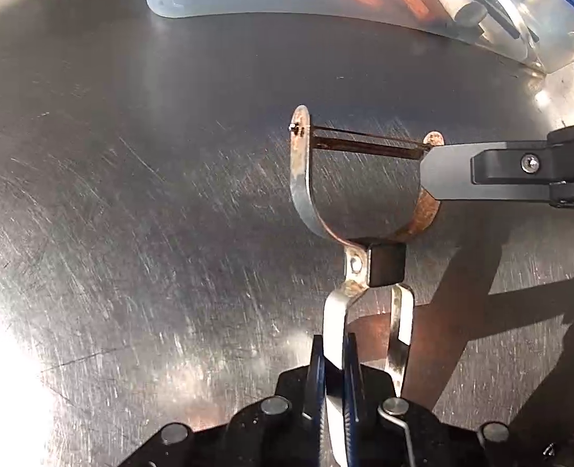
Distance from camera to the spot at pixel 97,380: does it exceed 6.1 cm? Yes
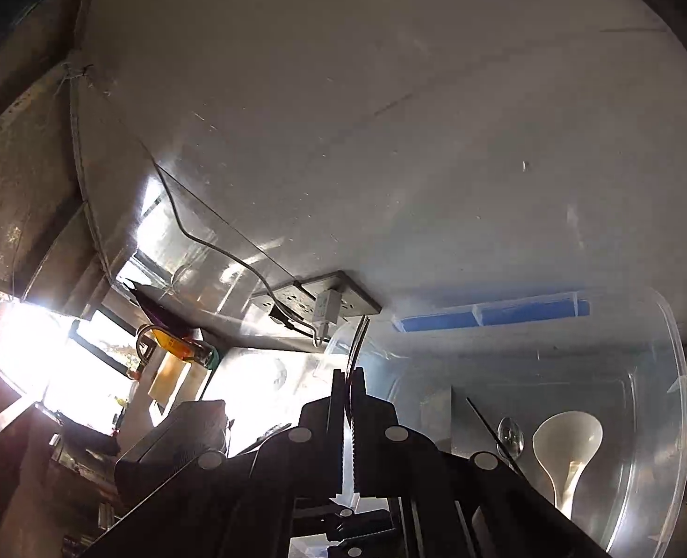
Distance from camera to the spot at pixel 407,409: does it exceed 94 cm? No
